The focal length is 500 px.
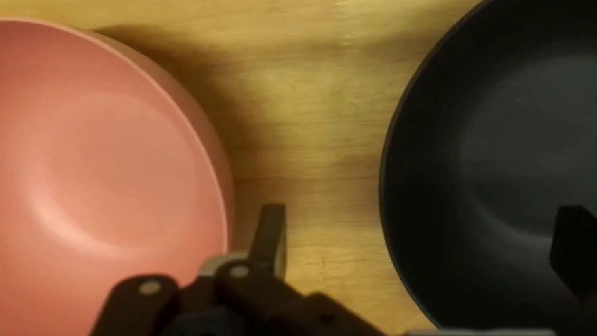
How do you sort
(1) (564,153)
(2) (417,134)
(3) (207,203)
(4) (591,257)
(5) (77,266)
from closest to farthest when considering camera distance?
(4) (591,257) → (2) (417,134) → (1) (564,153) → (3) (207,203) → (5) (77,266)

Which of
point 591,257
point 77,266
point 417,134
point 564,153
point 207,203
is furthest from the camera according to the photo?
point 77,266

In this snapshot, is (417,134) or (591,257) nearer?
(591,257)

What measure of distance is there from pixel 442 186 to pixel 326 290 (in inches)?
3.77

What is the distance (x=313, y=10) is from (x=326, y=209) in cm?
10.5

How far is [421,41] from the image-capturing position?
0.240 m

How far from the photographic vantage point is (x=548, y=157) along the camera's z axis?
0.793 ft

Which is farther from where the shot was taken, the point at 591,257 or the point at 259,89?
the point at 259,89

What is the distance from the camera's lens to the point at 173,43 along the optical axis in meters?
0.264

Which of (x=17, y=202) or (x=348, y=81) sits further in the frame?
(x=17, y=202)

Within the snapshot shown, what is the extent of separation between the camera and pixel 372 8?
0.240 m

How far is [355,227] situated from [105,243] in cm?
15.0

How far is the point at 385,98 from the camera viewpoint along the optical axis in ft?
0.826

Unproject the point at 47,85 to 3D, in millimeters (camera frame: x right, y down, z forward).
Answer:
(-132, -43, 272)

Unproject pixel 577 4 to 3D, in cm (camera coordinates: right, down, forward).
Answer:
(11.3, -6.7, 19.6)

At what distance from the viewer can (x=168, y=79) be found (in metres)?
0.223

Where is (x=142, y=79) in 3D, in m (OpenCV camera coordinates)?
(-0.080, -0.045, 0.260)

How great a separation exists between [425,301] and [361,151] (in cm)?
8.6

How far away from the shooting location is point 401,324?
289 millimetres

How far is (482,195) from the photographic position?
0.830 ft

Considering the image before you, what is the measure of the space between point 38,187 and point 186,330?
22.7 cm

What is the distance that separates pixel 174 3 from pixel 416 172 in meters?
0.149

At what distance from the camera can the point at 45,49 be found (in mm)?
242
